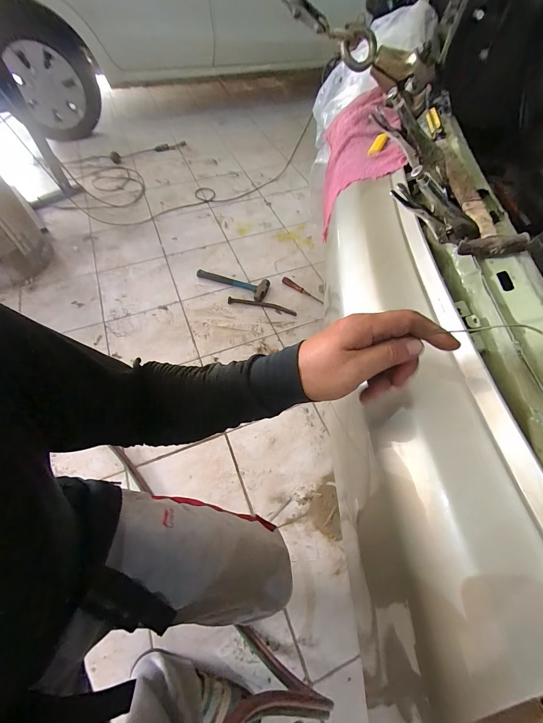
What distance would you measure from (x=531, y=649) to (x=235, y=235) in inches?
64.50

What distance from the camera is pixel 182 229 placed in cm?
157.3

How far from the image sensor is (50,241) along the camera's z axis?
4.933 ft

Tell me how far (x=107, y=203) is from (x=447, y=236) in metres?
1.82

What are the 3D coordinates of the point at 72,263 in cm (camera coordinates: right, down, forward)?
(-96.9, -47.7, 143.9)

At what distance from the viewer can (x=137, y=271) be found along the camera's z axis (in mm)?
1408

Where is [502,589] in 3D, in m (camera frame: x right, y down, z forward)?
(0.165, 0.163, 0.212)

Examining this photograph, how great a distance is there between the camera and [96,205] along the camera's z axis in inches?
65.35

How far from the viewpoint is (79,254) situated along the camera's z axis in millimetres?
1479

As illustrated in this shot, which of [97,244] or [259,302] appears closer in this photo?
[259,302]

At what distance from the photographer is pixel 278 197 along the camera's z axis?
1817 millimetres

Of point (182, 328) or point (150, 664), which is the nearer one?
point (150, 664)

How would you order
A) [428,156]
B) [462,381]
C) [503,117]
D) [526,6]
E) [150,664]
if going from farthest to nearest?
[503,117] → [526,6] → [150,664] → [428,156] → [462,381]

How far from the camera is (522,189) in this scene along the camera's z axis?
74.7 centimetres

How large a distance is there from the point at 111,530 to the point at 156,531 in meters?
0.07

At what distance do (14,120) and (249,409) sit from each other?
2271 mm

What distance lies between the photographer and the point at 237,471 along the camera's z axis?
0.89m

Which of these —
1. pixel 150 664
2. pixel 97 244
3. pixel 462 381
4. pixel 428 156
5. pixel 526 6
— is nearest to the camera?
pixel 462 381

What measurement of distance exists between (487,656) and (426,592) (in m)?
0.04

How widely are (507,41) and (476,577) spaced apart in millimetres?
1158

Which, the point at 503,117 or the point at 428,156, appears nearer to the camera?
the point at 428,156

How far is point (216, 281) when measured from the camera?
4.400 feet

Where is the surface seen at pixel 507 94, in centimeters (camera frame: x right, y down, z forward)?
(64.5, -73.3, 81.1)
